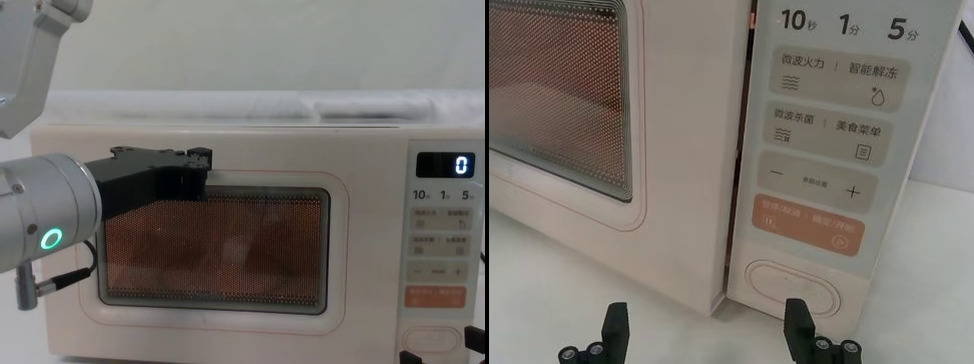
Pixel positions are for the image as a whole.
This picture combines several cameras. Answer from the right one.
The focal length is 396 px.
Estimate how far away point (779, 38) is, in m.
0.18
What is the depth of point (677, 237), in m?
0.25
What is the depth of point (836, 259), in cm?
21.6
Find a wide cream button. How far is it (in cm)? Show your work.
Location: (785, 285)
Edge pixels: (745, 271), (840, 305)
Size in pixels = sqrt((840 - 745)**2 + (305 - 271)**2) = 101 px
True size ~ 5.8 cm
Distance from the camera = focal length * true size / size in pixels = 396 * 5.8 / 101 = 22.7 cm
